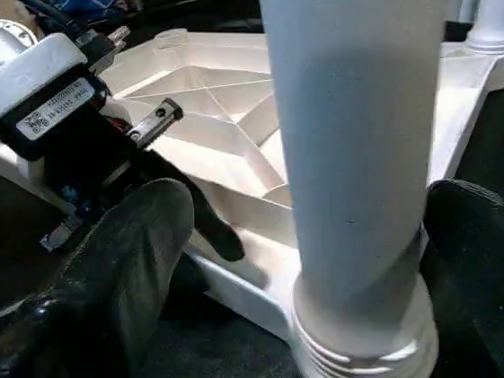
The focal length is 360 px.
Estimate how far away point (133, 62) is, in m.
0.560
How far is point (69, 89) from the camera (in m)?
0.186
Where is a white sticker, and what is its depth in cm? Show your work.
Pixel: (49, 111)
Opposite edges: (22, 134), (90, 84)
Apparent span = √((90 − 22)² + (134 − 84)²) = 84 px
True span ≈ 4.2 cm
Depth = focal length × true span ÷ apparent span = 360 × 4.2 ÷ 84 = 18.0 cm
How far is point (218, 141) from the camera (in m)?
0.349
